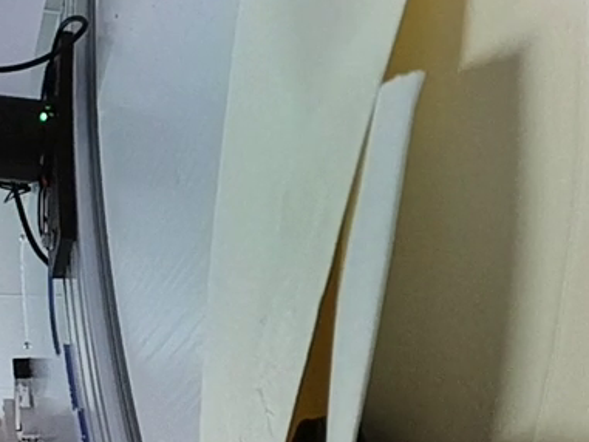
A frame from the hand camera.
the surface at (441, 269) farther than the surface at (569, 377) by: 2.0 centimetres
the surface at (187, 201) range from camera: 17.5 centimetres
line length the surface at (141, 87) to the surface at (569, 377): 22.1 centimetres
the surface at (441, 269) → the surface at (275, 201) length: 5.0 centimetres
the surface at (275, 201) depth value: 12.2 centimetres
the surface at (141, 87) depth value: 23.6 centimetres
